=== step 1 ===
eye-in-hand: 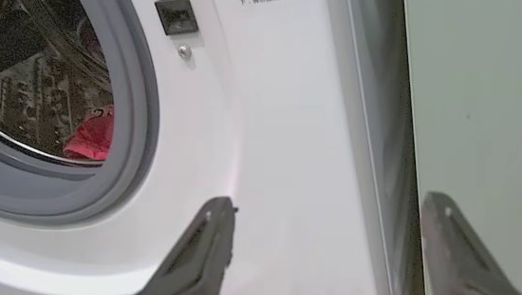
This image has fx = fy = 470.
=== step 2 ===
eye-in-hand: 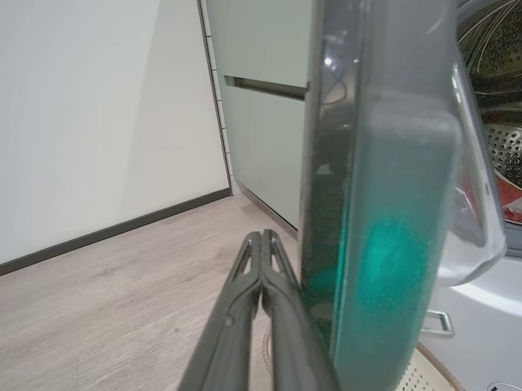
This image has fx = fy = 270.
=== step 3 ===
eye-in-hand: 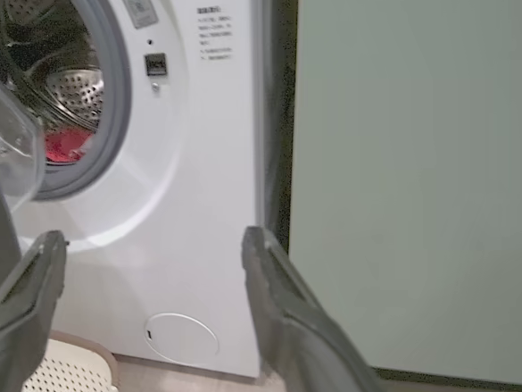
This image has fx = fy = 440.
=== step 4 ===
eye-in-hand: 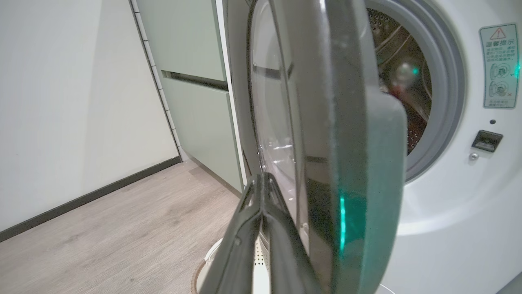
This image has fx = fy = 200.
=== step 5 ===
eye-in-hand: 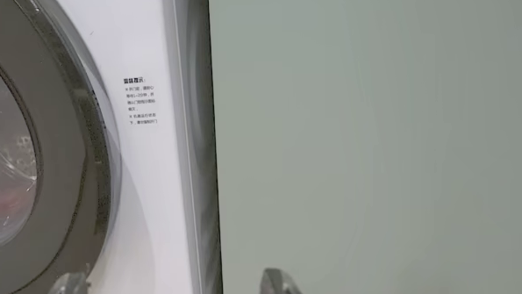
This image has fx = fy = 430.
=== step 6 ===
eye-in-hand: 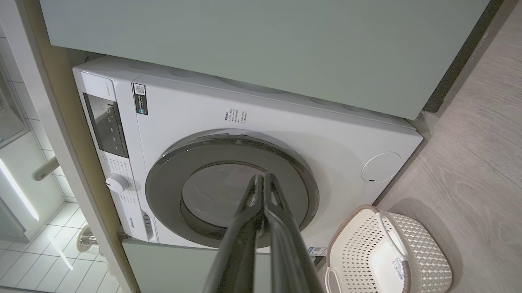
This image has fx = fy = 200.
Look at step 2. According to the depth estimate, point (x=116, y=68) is 32.6 inches from the camera.
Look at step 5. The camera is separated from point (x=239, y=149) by 18.2 inches.
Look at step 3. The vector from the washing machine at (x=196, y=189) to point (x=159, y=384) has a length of 14.1 inches.
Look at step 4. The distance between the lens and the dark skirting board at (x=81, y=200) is 36.9 inches.
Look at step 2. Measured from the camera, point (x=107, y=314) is 28.6 inches away.
